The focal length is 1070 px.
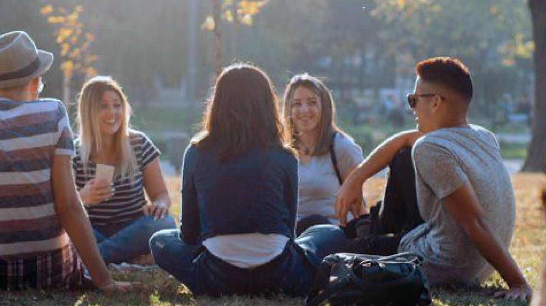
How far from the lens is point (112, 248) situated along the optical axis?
7431 millimetres

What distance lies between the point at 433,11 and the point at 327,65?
2333 centimetres

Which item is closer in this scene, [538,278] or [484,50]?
[538,278]

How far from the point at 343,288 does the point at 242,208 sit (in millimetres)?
732

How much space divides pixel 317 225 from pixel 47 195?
7.41 ft

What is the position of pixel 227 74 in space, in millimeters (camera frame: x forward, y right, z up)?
(5807, -248, 428)

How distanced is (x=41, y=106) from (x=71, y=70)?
17.6 m

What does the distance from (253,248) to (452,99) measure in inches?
56.8

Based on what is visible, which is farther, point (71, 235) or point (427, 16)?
point (427, 16)

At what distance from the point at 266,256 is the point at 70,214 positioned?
1.09 meters

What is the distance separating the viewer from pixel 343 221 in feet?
22.7

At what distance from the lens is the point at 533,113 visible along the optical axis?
21.2 metres

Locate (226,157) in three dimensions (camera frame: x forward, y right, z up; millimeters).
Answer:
(5800, -253, -27)

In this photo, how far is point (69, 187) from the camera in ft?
18.7

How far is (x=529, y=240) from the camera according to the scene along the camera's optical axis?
34.7ft

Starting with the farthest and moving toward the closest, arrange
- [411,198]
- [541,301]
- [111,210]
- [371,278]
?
1. [111,210]
2. [411,198]
3. [371,278]
4. [541,301]

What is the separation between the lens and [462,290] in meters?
6.30

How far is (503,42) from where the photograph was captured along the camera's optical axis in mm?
68878

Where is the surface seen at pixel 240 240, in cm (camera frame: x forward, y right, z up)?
(583, -18, -48)

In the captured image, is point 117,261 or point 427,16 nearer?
point 117,261

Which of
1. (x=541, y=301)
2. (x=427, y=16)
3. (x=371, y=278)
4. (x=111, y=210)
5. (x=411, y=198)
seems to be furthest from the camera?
(x=427, y=16)

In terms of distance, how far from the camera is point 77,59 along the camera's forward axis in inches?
1012

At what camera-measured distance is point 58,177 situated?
225 inches
